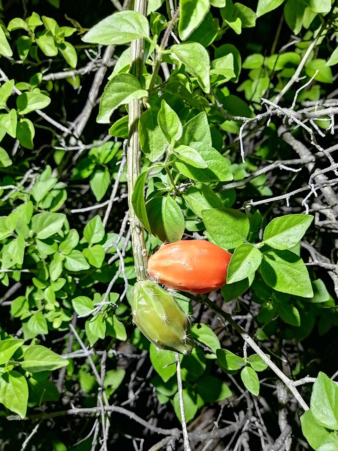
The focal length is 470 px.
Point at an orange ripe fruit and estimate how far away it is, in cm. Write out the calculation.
Pixel: (190, 265)
Opposite edges: (147, 265), (227, 266)
Apparent size = sqrt((227 - 147)**2 + (266 - 265)**2) = 80 px
Physical size ~ 3.9 cm
Distance from the camera = focal length * physical size / apparent size = 470 * 3.9 / 80 = 22.9 cm
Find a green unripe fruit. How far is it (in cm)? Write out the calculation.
Pixel: (160, 317)
Opposite edges: (136, 283), (187, 353)
Apparent size = sqrt((187 - 136)**2 + (353 - 283)**2) = 87 px
Physical size ~ 4.2 cm
Distance from the camera = focal length * physical size / apparent size = 470 * 4.2 / 87 = 22.7 cm
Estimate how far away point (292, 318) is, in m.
0.313
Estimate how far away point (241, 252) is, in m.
0.231
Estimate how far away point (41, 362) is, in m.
0.312
